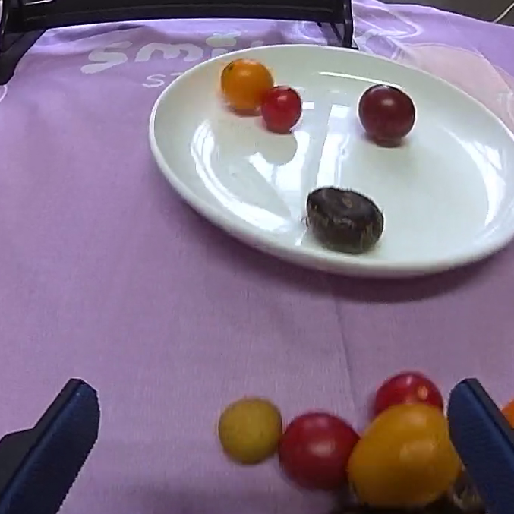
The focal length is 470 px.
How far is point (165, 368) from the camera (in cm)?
20.3
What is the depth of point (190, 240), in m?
0.255
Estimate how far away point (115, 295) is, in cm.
22.6
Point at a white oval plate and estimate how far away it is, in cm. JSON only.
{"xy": [453, 190], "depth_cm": 29.8}
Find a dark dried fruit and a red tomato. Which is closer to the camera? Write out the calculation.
Dark dried fruit: at (344, 217), depth ≈ 23.4 cm
Red tomato: at (318, 443), depth ≈ 16.2 cm
Depths: 16.2 < 23.4
Closer: red tomato
